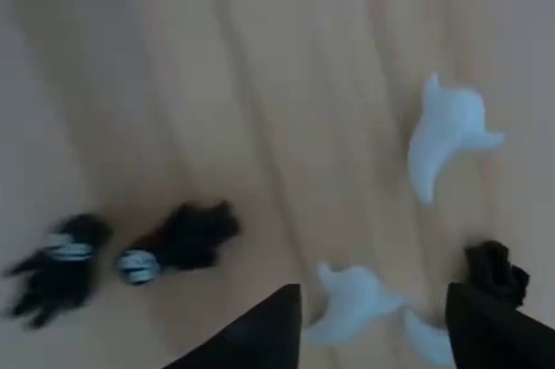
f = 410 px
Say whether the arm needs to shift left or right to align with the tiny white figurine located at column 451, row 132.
The answer is right.
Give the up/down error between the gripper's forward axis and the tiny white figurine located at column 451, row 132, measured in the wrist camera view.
Should be 1.6 inches up.
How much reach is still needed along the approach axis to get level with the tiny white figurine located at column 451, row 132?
0.9 inches more.
